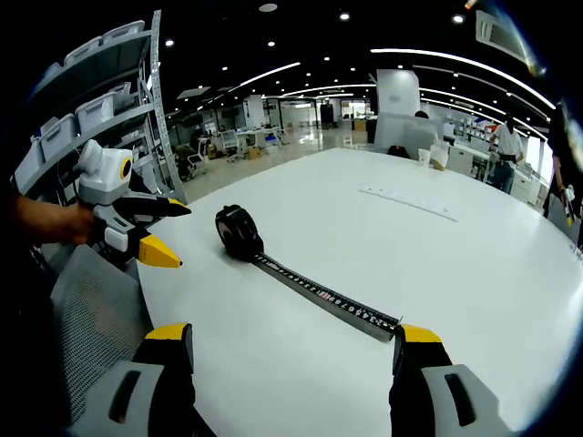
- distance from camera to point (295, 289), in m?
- around 0.258 m
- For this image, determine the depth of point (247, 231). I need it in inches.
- around 12.0 in
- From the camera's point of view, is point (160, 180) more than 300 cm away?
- no
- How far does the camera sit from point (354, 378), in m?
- around 0.149 m
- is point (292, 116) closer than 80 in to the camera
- no
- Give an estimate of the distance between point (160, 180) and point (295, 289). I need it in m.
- around 1.482 m
